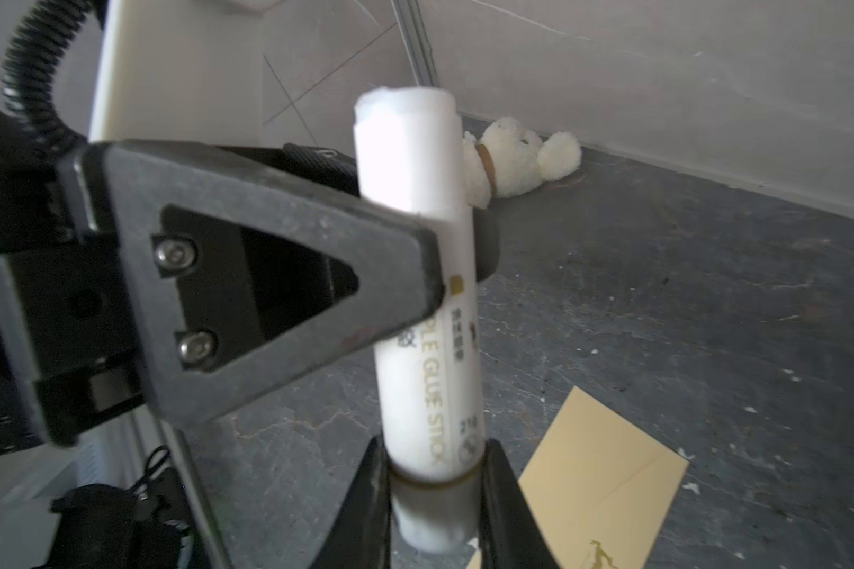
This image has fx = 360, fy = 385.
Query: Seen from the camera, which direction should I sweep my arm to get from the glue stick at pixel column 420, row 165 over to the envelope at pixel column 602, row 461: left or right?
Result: right
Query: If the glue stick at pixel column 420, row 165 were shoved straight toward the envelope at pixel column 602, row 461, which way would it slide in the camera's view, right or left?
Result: right
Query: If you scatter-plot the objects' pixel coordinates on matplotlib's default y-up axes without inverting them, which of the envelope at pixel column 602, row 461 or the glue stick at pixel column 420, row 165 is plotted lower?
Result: the glue stick
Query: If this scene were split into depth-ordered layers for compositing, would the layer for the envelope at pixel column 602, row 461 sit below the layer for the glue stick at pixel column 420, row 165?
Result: yes
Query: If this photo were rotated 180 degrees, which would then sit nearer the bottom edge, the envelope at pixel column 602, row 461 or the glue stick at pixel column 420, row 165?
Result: the glue stick
